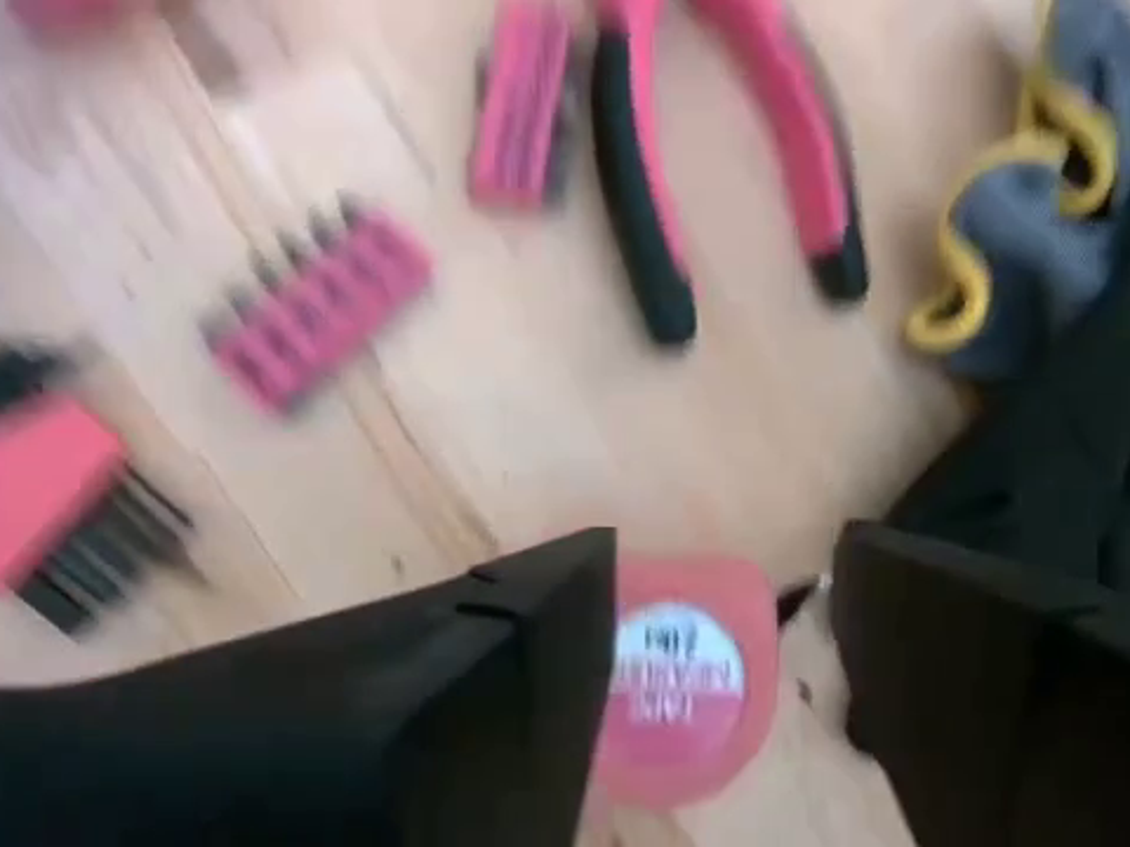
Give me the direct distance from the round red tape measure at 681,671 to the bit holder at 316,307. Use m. approximately 0.117 meters
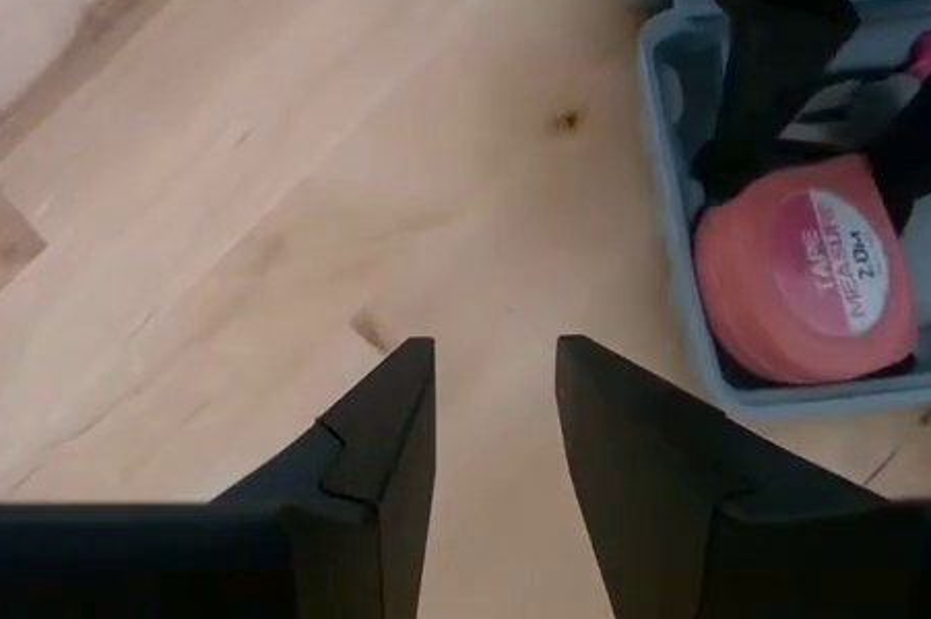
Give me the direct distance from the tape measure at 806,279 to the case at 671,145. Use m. approximately 0.056 meters
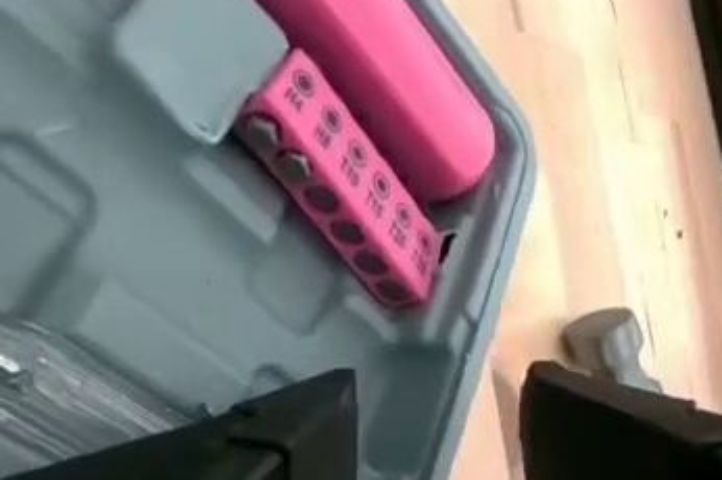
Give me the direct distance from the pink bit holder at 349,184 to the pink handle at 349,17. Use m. approximately 0.031 meters
